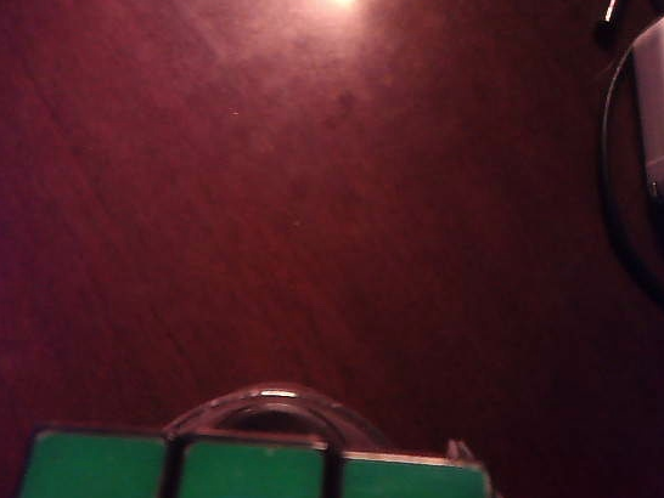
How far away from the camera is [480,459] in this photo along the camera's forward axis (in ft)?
0.727

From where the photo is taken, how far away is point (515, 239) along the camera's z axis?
0.239 meters

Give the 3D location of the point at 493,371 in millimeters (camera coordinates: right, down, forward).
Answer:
(66, 50, 228)

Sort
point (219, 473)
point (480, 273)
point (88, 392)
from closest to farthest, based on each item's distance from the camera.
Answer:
point (219, 473), point (88, 392), point (480, 273)

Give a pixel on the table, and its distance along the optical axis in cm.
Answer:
(241, 193), 23.3 cm

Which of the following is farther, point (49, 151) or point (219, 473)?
point (49, 151)

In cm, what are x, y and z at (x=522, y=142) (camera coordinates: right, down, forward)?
(8.5, -4.8, 24.8)

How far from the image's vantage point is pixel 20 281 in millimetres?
220

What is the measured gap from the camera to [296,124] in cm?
24.1

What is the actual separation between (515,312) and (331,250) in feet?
0.268

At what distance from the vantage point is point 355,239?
9.19 inches

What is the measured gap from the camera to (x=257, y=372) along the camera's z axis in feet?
0.721

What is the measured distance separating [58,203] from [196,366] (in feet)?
0.286

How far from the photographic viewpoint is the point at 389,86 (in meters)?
0.248

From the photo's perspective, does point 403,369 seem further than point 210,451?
Yes

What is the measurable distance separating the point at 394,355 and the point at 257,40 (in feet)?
0.494

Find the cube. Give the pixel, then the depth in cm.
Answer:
(253, 486), 6.4 cm

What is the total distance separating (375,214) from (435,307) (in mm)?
47

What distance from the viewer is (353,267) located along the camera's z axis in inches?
9.10
